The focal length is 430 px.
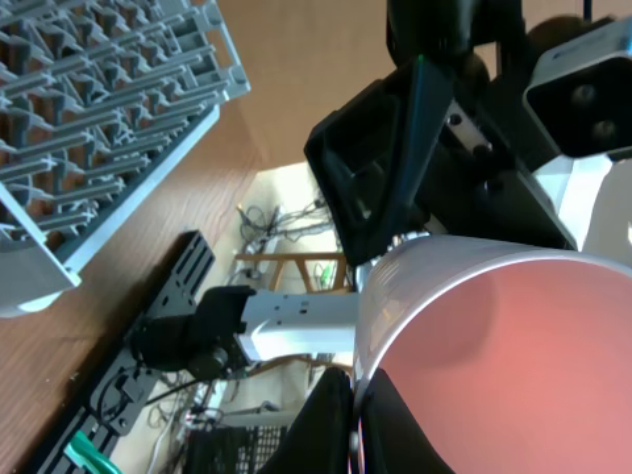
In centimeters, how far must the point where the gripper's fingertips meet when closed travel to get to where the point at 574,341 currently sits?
7.6

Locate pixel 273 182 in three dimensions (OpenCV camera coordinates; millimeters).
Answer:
(-289, -378, 3003)

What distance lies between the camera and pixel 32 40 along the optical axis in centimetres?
44.9

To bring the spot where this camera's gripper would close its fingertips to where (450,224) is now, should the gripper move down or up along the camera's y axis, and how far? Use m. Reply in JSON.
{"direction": "up", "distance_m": 0.040}

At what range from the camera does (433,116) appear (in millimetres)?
150

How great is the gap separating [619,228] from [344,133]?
4.409 m

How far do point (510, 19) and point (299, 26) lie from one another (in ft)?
2.166

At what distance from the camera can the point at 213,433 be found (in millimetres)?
1786

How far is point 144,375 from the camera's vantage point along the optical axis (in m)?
0.512

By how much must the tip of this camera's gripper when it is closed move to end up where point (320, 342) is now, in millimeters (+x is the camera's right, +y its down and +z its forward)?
(-1, 74, 342)

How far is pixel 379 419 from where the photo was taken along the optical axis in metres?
0.068

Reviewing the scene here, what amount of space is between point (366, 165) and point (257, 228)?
2562 millimetres

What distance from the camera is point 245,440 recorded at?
1.814 meters

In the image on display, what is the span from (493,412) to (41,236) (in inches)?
13.34

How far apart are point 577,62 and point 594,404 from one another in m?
0.128

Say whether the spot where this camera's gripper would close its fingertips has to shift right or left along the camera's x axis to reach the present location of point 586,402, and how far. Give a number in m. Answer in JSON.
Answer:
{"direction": "right", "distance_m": 0.069}

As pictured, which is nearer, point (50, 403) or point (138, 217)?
point (50, 403)

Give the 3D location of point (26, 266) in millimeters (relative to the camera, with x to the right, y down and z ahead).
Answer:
(-224, 23, 350)

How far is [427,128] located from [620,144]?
8.4 cm

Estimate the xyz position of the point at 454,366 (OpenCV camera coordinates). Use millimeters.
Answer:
(53, 49, 158)

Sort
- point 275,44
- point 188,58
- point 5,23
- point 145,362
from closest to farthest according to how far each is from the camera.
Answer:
point 5,23
point 145,362
point 188,58
point 275,44

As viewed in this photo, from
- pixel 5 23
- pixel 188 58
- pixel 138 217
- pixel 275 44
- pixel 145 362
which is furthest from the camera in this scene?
pixel 275 44

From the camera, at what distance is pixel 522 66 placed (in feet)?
0.697

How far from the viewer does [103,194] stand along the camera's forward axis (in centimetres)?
45.8

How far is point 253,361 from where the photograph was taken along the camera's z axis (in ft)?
1.525

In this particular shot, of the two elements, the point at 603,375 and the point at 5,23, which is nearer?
the point at 603,375

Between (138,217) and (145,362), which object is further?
(138,217)
